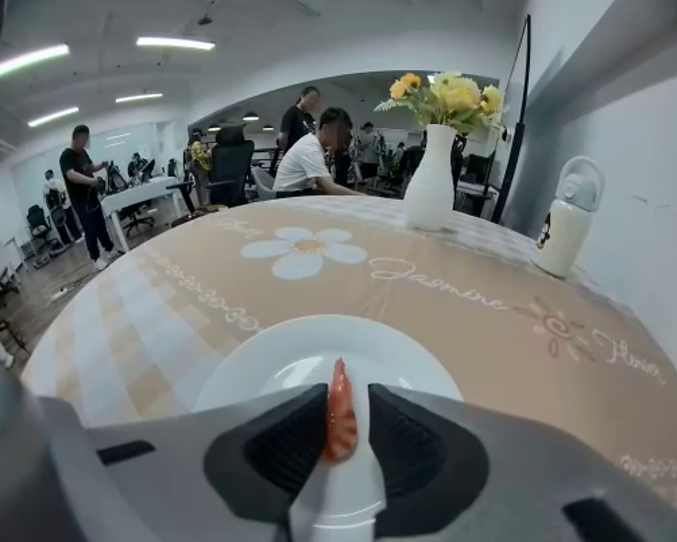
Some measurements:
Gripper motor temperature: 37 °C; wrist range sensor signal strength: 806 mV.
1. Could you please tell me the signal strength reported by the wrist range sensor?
The wrist range sensor's signal strength is 806 mV.
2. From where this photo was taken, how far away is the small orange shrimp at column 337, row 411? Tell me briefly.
9.6 cm or so.
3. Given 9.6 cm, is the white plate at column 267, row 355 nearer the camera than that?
No.
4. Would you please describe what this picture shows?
A gripper holds a reddish-orange shrimp-like item over a white plate on a table with a floral tablecloth, with a vase of yellow flowers, a bottle and several people in a busy room behind it.
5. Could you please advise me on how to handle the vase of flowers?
Hold it upright, gently
